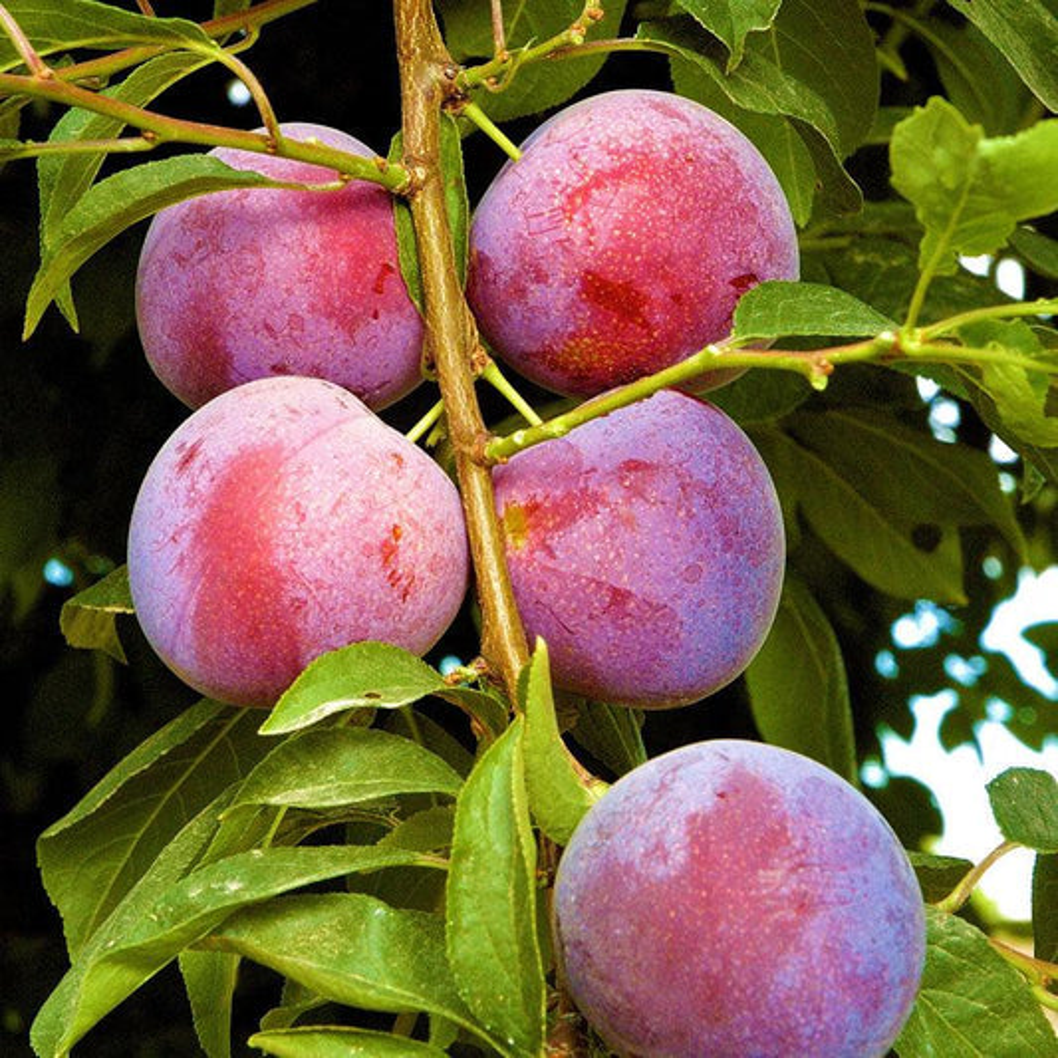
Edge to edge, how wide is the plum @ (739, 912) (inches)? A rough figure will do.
2 inches
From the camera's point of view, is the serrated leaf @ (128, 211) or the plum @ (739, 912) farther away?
The serrated leaf
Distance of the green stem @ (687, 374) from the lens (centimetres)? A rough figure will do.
37 centimetres
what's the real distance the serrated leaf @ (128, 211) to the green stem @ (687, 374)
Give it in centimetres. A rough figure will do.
10 centimetres
